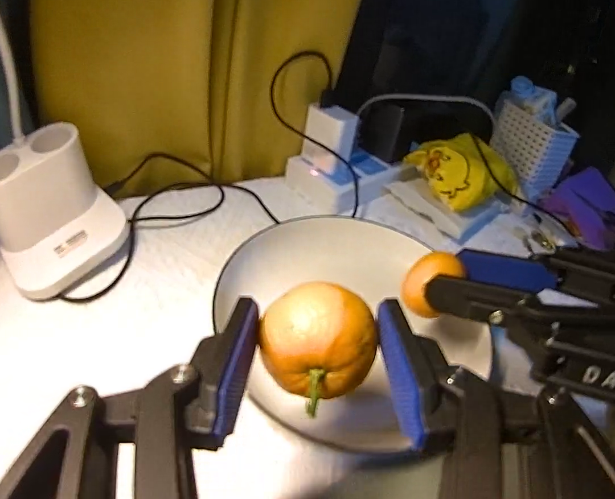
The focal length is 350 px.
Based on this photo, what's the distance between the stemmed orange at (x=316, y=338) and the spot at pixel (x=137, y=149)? roughly 9.8 in
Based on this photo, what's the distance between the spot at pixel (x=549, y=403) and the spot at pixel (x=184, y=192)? roughly 12.3 in
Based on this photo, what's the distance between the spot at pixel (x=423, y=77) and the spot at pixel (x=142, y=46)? roughly 17.6 in
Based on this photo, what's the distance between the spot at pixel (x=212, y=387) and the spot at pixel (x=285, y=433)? roughly 4.4 in
